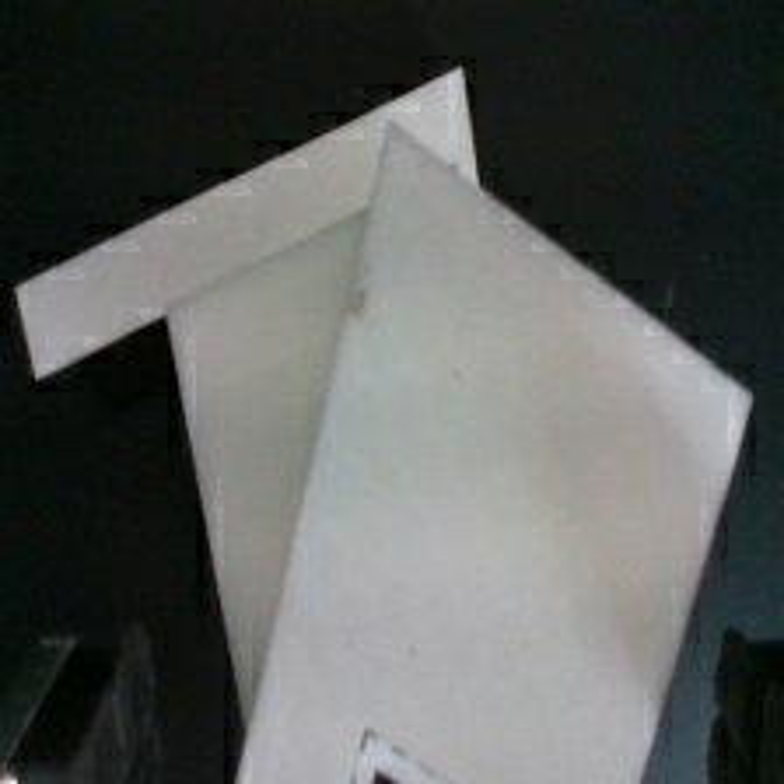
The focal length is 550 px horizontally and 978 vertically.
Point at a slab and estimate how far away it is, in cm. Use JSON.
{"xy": [519, 481], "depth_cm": 7.6}
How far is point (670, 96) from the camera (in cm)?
23.9
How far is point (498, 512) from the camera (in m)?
0.076
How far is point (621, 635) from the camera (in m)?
0.078
